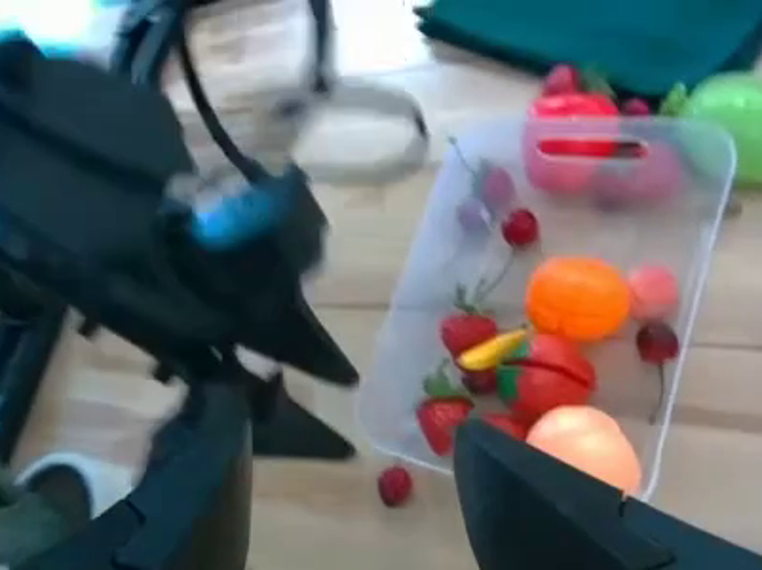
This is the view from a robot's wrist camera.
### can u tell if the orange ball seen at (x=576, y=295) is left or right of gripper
right

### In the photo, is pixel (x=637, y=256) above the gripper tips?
yes

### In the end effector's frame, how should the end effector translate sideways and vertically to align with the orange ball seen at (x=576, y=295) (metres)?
0.126 to the right, 0.034 down

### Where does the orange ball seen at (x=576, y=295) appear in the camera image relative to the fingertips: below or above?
above

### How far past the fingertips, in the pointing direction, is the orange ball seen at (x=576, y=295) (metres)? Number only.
0.212

